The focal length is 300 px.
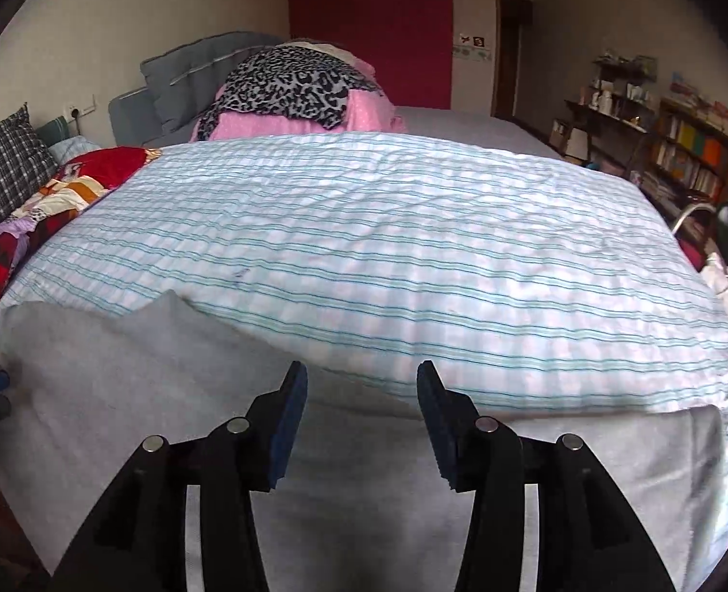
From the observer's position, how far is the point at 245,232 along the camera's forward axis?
350mm

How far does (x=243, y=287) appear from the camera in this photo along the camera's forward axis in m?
0.27

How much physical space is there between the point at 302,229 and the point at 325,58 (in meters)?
1.25

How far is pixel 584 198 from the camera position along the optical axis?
417mm

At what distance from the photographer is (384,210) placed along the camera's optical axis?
1.260 ft

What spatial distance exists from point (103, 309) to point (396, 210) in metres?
0.39

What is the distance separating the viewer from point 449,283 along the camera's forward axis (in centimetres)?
27.3

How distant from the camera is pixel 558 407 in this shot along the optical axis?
0.17m

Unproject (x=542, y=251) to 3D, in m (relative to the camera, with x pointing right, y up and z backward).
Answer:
(0.217, 0.053, -0.311)

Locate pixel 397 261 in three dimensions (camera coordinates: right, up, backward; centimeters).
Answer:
(3.4, 3.4, -29.8)

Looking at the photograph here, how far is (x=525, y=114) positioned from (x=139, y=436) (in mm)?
5575

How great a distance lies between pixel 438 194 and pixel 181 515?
455 millimetres

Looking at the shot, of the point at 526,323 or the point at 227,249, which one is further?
the point at 227,249

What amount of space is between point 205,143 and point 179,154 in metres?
0.08

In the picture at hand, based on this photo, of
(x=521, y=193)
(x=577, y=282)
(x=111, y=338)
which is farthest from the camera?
(x=521, y=193)

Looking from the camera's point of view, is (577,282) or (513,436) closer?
(513,436)

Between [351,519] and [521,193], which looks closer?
[351,519]

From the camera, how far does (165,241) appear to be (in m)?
0.34

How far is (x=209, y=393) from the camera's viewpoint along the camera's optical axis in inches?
6.51

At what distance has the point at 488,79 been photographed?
2.71 m

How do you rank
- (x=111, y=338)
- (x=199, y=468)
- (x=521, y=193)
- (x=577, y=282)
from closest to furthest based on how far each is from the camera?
(x=199, y=468) → (x=111, y=338) → (x=577, y=282) → (x=521, y=193)

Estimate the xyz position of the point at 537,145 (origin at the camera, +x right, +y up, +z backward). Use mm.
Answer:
(1106, 953, -1473)

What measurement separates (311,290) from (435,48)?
11.335ft
